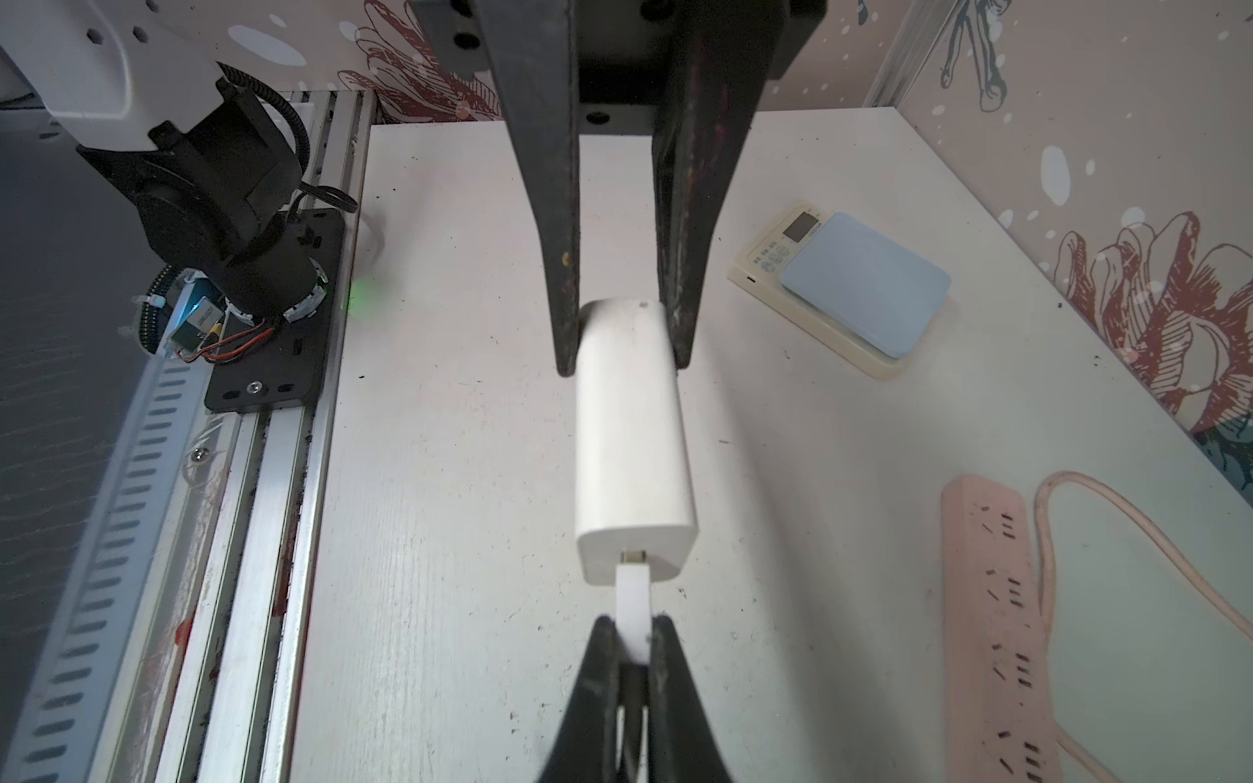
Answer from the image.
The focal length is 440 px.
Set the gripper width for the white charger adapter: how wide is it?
2.4 cm
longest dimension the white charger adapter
6.1 cm
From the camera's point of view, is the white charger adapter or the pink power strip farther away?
The pink power strip
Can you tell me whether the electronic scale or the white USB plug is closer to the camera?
The white USB plug
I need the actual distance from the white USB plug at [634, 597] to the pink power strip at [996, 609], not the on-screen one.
30.4 cm
